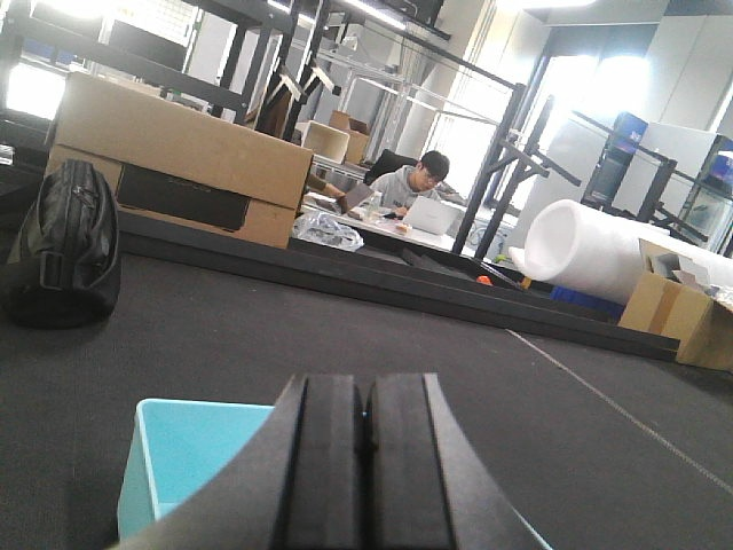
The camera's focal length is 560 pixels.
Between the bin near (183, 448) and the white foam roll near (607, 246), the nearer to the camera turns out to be the bin.
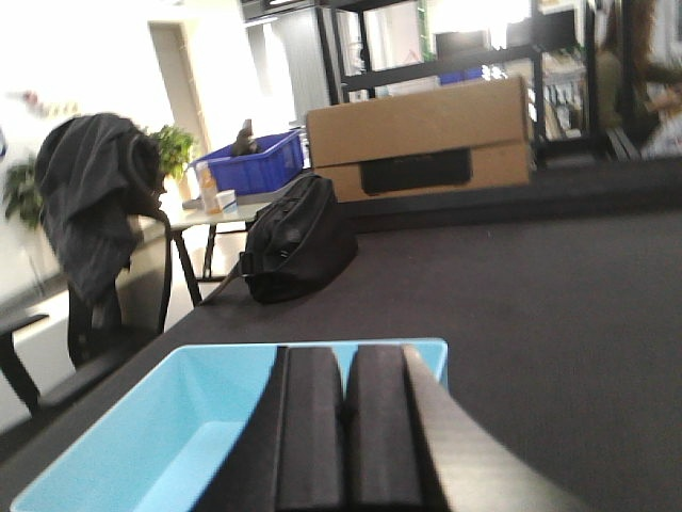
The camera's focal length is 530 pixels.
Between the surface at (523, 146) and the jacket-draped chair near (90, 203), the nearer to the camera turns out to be the surface at (523, 146).
